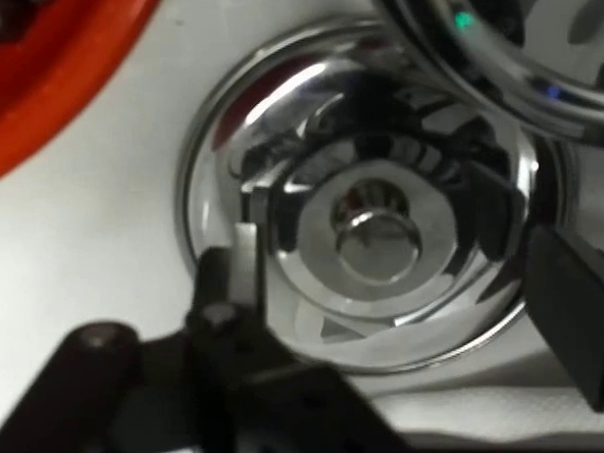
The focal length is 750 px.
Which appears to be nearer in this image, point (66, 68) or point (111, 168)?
point (66, 68)

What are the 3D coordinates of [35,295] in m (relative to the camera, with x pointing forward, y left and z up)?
(0.186, 0.067, -0.017)

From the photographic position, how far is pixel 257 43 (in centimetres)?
15.8

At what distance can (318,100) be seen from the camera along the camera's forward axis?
6.14 inches

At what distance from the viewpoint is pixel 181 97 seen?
6.44 inches

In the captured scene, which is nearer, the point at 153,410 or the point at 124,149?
the point at 153,410

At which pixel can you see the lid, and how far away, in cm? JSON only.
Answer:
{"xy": [378, 249], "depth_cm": 16.5}

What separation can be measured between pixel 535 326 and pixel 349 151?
66 mm

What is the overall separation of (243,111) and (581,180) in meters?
0.077

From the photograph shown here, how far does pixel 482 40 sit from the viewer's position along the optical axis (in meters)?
0.121

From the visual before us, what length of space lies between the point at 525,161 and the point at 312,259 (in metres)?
0.050

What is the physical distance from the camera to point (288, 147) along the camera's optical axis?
0.160 metres

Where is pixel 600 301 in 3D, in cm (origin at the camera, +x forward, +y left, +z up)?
(14.1, -5.4, -1.4)

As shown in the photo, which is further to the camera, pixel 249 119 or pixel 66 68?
pixel 249 119

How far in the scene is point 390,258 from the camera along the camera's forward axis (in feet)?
0.542

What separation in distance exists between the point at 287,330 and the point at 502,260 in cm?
5.2

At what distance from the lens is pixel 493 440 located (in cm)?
17.9

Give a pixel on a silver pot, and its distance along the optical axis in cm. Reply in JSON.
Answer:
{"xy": [555, 8], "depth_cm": 11.9}

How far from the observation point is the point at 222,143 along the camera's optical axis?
16.1 centimetres
